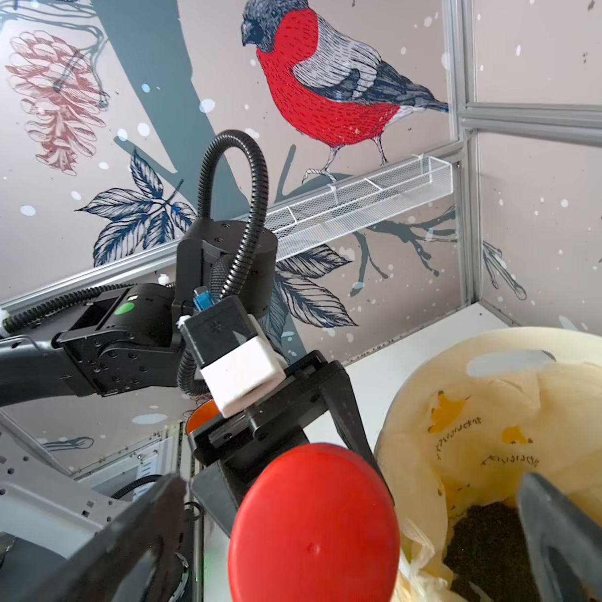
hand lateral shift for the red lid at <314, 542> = Left by 13mm.
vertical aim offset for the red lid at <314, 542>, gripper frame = Down by 44mm.
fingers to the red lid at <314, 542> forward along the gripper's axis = 11mm.
